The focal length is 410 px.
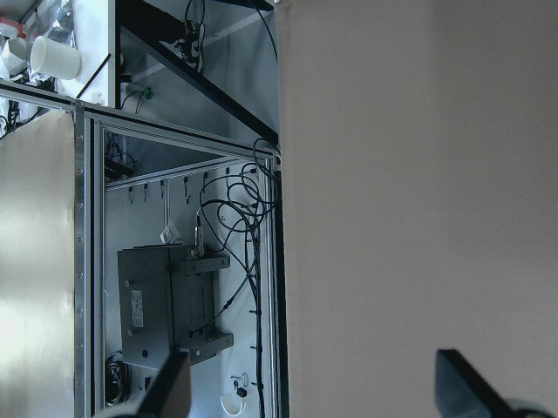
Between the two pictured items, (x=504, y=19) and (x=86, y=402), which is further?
(x=86, y=402)

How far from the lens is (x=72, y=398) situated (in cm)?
76.8

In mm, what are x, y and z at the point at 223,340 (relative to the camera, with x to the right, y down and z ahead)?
(-192, 445, 1400)

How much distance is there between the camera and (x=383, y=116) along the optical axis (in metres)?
0.491

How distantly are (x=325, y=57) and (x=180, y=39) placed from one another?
3.974ft

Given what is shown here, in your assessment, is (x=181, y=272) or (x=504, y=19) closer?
(x=504, y=19)

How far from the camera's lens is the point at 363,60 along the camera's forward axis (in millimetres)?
516

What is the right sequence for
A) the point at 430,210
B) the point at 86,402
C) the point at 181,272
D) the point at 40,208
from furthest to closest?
the point at 181,272
the point at 40,208
the point at 86,402
the point at 430,210

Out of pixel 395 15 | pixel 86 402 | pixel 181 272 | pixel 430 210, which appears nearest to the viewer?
pixel 430 210

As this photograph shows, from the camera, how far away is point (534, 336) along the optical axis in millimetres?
371

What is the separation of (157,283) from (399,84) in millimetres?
1034

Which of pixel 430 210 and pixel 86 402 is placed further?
pixel 86 402

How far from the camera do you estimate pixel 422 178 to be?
1.484 feet

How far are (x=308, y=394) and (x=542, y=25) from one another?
0.482 metres

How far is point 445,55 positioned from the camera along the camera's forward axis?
452 millimetres

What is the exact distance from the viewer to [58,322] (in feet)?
2.732

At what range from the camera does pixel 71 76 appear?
0.994 m

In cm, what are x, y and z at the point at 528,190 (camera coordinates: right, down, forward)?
(23.8, -2.0, 38.7)

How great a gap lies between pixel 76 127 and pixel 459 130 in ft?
2.562

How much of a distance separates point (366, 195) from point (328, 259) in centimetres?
9.5

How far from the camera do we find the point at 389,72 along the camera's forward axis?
0.492 meters

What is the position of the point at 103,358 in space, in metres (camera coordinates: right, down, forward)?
(-0.366, 0.306, 0.842)

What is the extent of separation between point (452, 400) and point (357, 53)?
482 mm
